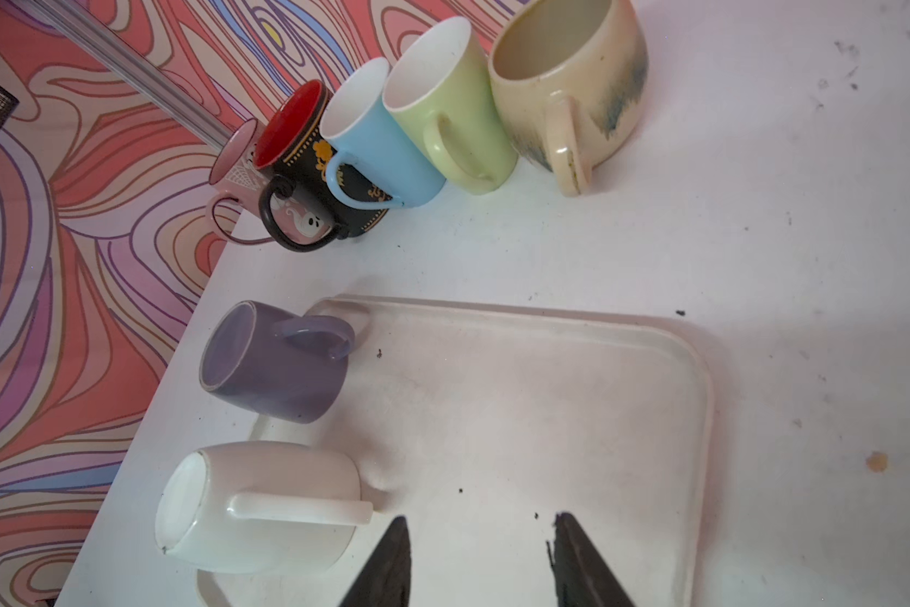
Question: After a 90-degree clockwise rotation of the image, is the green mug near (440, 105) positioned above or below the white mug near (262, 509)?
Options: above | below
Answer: below

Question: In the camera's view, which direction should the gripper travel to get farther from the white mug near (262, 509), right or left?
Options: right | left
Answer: right

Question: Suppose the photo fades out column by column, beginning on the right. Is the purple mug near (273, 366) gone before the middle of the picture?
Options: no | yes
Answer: no

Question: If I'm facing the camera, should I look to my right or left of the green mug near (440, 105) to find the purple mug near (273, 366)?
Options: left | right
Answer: right

